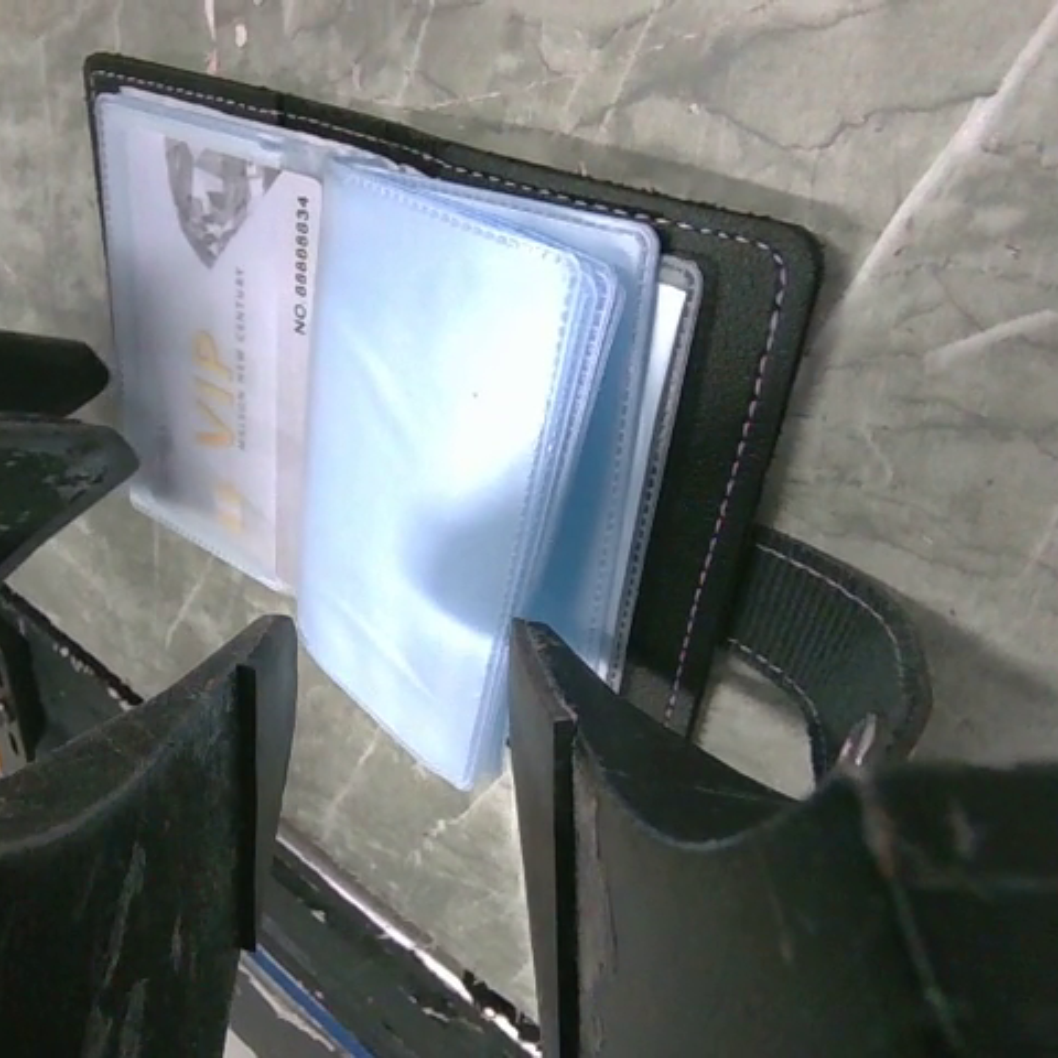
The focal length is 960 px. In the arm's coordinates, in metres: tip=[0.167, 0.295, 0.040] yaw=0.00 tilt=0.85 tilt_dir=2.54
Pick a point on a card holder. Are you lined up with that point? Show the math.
Card holder: pixel (664, 450)
Spot straight below the gripper: (453, 616)
Gap right in the picture ≈ 0.030 m
Gap up in the picture ≈ 0.033 m
Picture right, in the arm's axes = (cos(yaw), sin(yaw)) = (cos(0.00), sin(0.00)) = (1.000, 0.000)
Picture up, in the arm's axes = (-sin(yaw), cos(yaw)) = (0.000, 1.000)
Move = gap right * picture right + gap up * picture up = 0.030 * (1.000, 0.000) + 0.033 * (0.000, 1.000) = (0.030, 0.033) m
Goal = tip + move = (0.167, 0.295) + (0.030, 0.033) = (0.197, 0.328) m
Distance to move = sqrt(0.030^2 + 0.033^2) = 0.045 m
Lined up (within 0.02 m)? 0.045 >= 0.02, so no
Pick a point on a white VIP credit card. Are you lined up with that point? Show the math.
White VIP credit card: pixel (217, 210)
Spot straight below the gripper: (453, 616)
Gap right in the picture ≈ -0.065 m
Gap up in the picture ≈ 0.058 m
Picture right, in the arm's axes = (cos(yaw), sin(yaw)) = (cos(0.00), sin(0.00)) = (1.000, 0.000)
Picture up, in the arm's axes = (-sin(yaw), cos(yaw)) = (0.000, 1.000)
Move = gap right * picture right + gap up * picture up = -0.065 * (1.000, 0.000) + 0.058 * (0.000, 1.000) = (-0.065, 0.058) m
Goal = tip + move = (0.167, 0.295) + (-0.065, 0.058) = (0.102, 0.353) m
Distance to move = sqrt((-0.065)^2 + 0.058^2) = 0.087 m
Lined up (within 0.02 m)? 0.087 >= 0.02, so no
